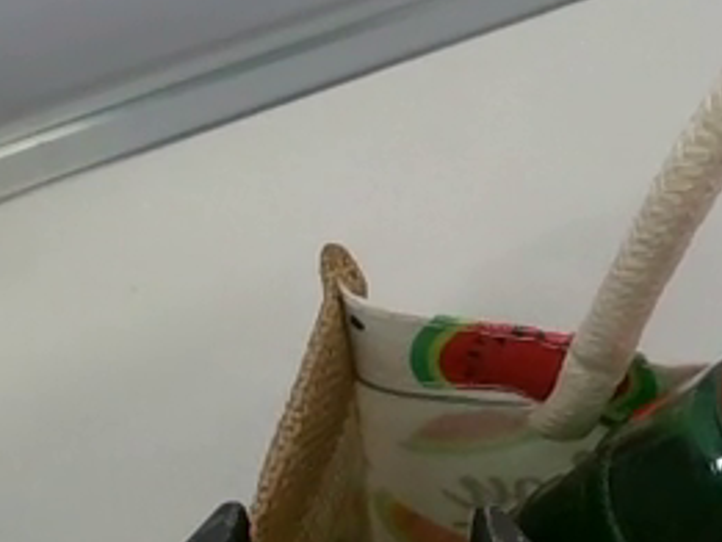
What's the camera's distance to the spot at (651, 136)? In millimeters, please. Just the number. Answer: 431
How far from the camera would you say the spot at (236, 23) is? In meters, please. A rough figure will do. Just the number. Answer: 0.52
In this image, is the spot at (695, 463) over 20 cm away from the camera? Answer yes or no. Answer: No.
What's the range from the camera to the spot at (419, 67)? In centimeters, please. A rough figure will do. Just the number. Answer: 46
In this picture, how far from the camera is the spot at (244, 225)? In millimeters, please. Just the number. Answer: 417
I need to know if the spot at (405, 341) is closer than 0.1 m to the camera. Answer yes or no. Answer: No.
